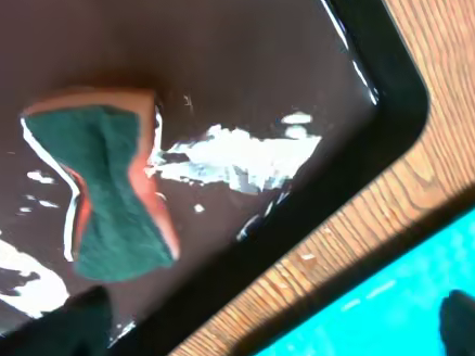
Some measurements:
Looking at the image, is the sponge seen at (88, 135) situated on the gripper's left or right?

left

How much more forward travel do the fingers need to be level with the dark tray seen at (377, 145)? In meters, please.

0.121

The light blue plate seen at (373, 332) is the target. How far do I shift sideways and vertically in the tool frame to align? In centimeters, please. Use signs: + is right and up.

(8.4, -18.0)

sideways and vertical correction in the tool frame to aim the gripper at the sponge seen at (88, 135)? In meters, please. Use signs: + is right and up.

(-0.079, 0.024)

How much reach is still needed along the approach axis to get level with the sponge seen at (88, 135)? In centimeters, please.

6.9

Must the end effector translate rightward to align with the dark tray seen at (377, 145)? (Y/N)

Y

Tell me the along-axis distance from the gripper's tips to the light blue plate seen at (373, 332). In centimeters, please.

14.4

